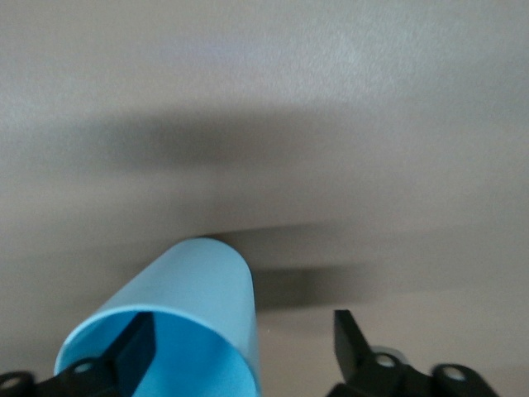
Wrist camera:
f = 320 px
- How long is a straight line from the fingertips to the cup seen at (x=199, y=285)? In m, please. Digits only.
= 0.041
